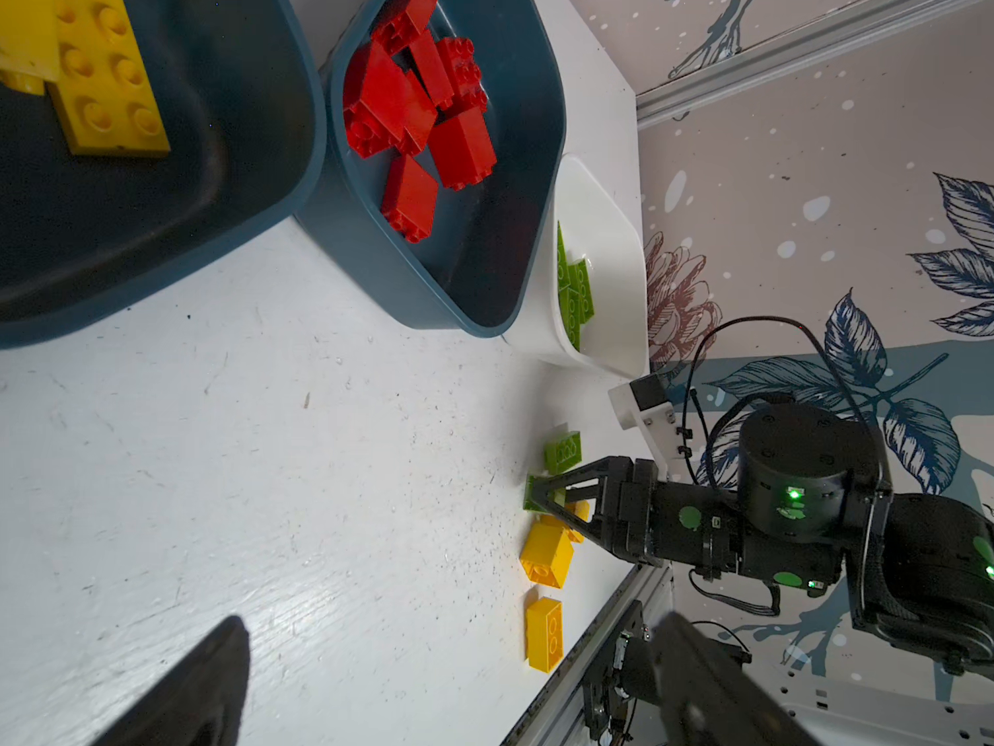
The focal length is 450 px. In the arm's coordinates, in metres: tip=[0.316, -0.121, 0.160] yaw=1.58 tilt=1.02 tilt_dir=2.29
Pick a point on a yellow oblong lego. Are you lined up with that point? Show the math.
Yellow oblong lego: at (103, 96)
Going straight down, the gripper lands at: (166, 541)
Error right in the image ≈ -0.040 m
Error up in the image ≈ 0.155 m
Image right, in the arm's axes = (cos(yaw), sin(yaw)) = (cos(1.58), sin(1.58)) = (-0.009, 1.000)
Image up, in the arm's axes = (-sin(yaw), cos(yaw)) = (-1.000, -0.009)
Move = error right × image right + error up × image up = -0.040 × (-0.009, 1.000) + 0.155 × (-1.000, -0.009) = (-0.155, -0.041) m
Target = tip + move = (0.316, -0.121) + (-0.155, -0.041) = (0.161, -0.162) m
Distance to move = √((-0.155)² + (-0.041)²) = 0.160 m
Lined up (within 0.02 m)? 0.160 ≥ 0.02, so no
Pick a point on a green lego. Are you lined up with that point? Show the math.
Green lego: at (561, 450)
Going straight down, the gripper lands at: (166, 541)
Error right in the image ≈ 0.352 m
Error up in the image ≈ 0.029 m
Image right, in the arm's axes = (cos(yaw), sin(yaw)) = (cos(1.58), sin(1.58)) = (-0.009, 1.000)
Image up, in the arm's axes = (-sin(yaw), cos(yaw)) = (-1.000, -0.009)
Move = error right × image right + error up × image up = 0.352 × (-0.009, 1.000) + 0.029 × (-1.000, -0.009) = (-0.032, 0.352) m
Target = tip + move = (0.316, -0.121) + (-0.032, 0.352) = (0.284, 0.231) m
Distance to move = √((-0.032)² + 0.352²) = 0.353 m
Lined up (within 0.02 m)? 0.353 ≥ 0.02, so no
